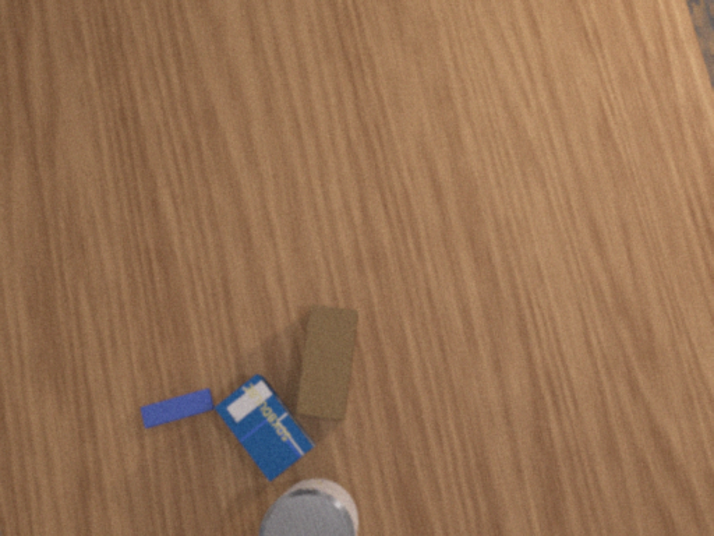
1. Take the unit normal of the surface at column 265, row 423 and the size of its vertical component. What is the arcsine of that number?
90 degrees.
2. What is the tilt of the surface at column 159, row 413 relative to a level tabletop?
0 degrees.
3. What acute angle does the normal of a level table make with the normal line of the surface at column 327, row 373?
0 degrees.
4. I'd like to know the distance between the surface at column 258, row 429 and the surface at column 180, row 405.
8.6 cm.
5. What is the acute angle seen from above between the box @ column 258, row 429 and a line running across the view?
52 degrees.
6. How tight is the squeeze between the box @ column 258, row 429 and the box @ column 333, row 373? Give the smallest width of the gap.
0.4 cm.
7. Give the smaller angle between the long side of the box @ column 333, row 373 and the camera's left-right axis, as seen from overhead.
83 degrees.
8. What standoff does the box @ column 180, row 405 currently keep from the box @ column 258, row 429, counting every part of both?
0.7 cm.
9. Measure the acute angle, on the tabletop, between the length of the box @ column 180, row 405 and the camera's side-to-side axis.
16 degrees.
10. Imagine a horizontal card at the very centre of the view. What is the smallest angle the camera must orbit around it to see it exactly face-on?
10 degrees.
